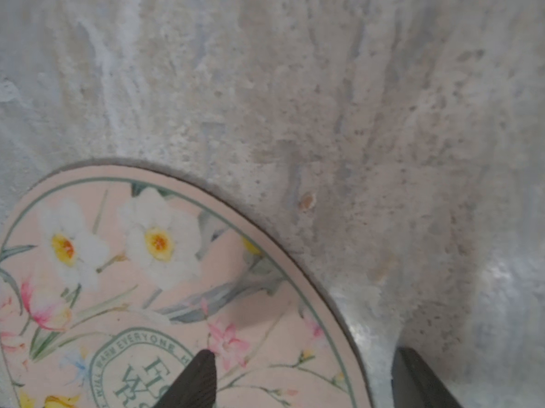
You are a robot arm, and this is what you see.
Please estimate how far the floral coaster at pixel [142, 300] lies ahead of the gripper tips along its pointing axis.
=> 2.6 cm
Q: lateral offset of the floral coaster from the end effector's fingertips.
=> left 6.4 cm
